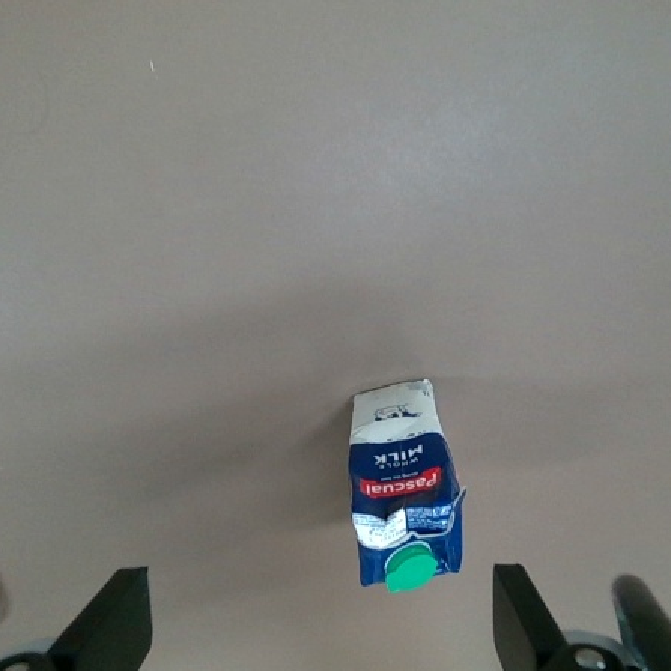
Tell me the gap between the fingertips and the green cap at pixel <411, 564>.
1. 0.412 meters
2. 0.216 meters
2.

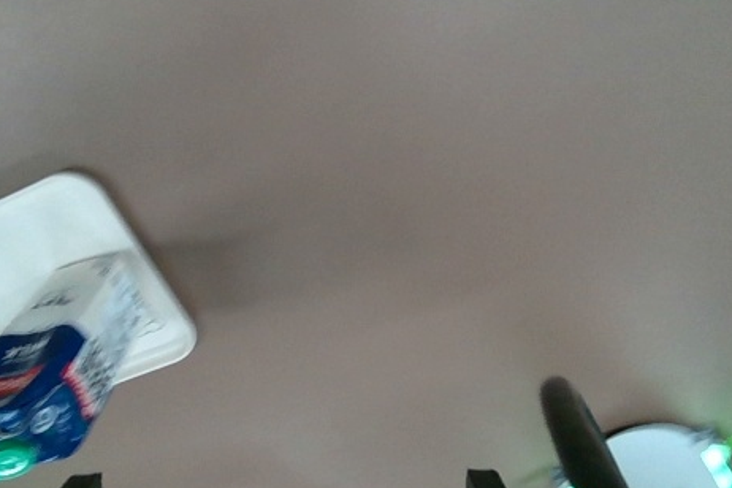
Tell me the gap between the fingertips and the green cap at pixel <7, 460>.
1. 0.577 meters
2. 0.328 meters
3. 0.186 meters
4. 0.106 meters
2.

